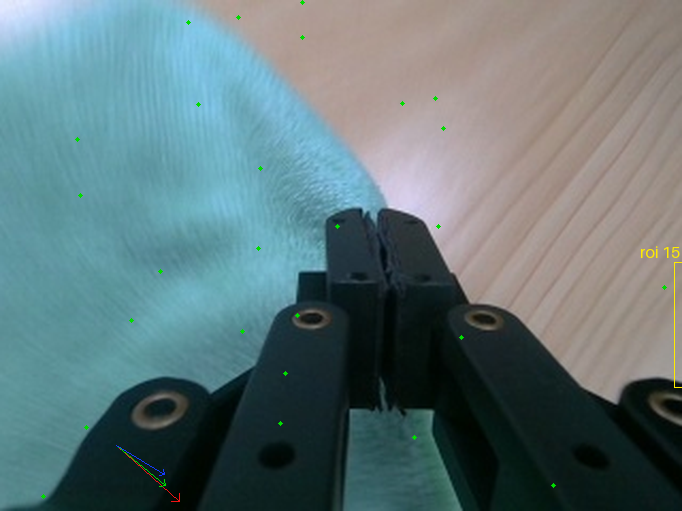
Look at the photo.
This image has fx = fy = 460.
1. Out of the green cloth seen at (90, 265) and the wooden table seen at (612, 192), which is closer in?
The green cloth is in front.
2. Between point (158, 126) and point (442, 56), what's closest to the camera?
Closer: point (158, 126)
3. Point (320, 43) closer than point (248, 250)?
Nope.
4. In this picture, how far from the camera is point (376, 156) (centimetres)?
I'd estimate 19.9 centimetres.
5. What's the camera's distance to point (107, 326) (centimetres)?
Its depth is about 16.2 centimetres.
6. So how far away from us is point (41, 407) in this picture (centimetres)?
Estimated at 14.4 centimetres.
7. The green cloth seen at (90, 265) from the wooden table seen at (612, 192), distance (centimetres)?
I'd say 21.5 centimetres.
